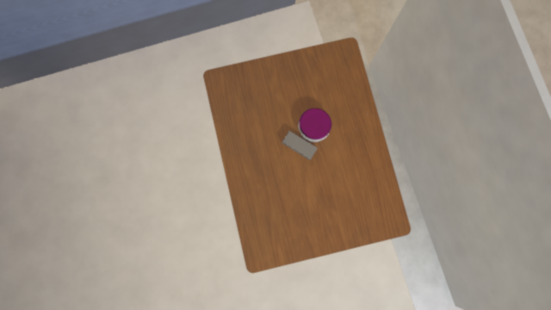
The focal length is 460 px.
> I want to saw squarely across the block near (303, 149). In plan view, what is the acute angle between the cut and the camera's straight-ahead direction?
Approx. 32 deg
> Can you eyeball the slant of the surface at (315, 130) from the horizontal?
Approx. 0 deg
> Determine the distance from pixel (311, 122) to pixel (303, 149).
Approx. 2.8 inches
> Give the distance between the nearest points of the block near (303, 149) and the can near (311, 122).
Approx. 0.3 inches
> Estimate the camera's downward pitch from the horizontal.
Approx. 80 deg
